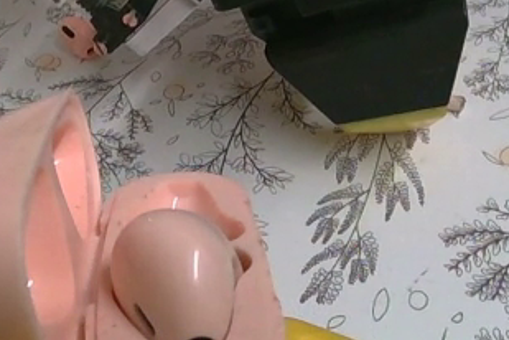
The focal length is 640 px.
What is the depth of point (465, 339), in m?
0.184
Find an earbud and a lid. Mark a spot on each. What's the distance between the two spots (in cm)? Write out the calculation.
Earbud: pixel (175, 263), depth ≈ 6.2 cm
Lid: pixel (5, 213), depth ≈ 5.8 cm
Gap in the image plane ≈ 1.6 cm
Depth gap = 6.2 - 5.8 = 0.4 cm
Straight-line distance = sqrt(gap in the image plane^2 + depth gap^2) = sqrt(1.6^2 + 0.4^2) = 1.6 cm
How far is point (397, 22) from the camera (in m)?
0.183
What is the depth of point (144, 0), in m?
0.218
